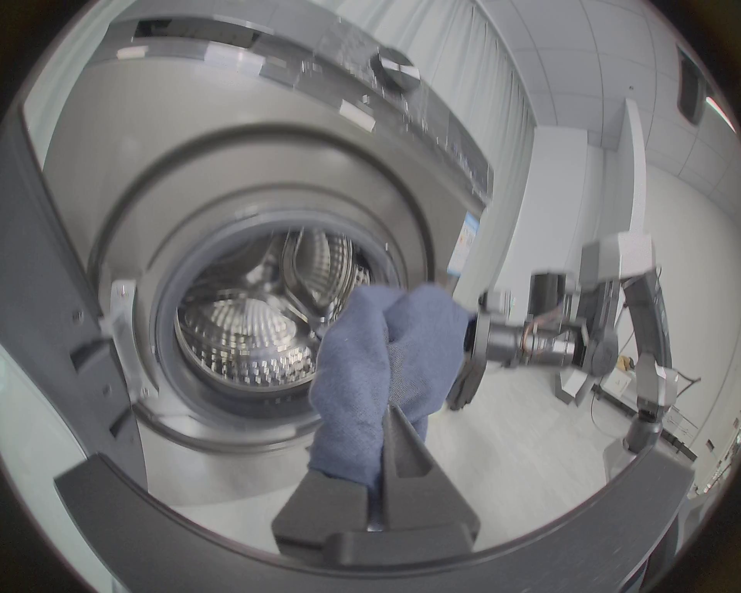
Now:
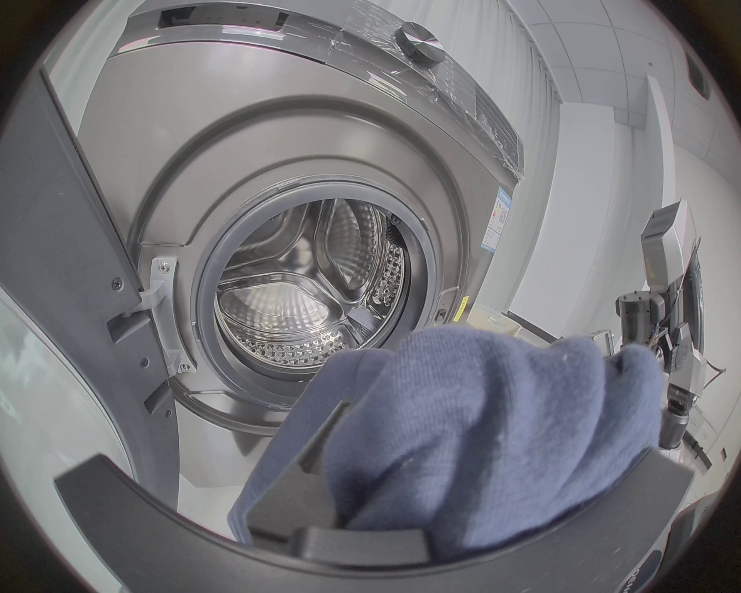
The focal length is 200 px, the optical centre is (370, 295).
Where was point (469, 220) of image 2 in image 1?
[434, 246]
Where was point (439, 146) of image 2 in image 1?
[407, 175]
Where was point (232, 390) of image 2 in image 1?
[194, 412]
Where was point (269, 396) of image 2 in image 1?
[232, 418]
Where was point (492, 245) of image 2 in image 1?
[458, 269]
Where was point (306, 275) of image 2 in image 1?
[273, 291]
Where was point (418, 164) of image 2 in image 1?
[386, 193]
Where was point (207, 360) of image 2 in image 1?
[168, 384]
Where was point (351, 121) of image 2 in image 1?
[320, 148]
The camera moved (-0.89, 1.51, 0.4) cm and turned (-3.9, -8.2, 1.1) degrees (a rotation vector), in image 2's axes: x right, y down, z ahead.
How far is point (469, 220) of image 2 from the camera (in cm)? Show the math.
Match in image 1: (434, 246)
Lens distortion: too large to triangulate
Depth ≈ 27.2 cm
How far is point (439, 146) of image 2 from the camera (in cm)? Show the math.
Match in image 1: (407, 175)
Lens distortion: too large to triangulate
Depth ≈ 19.1 cm
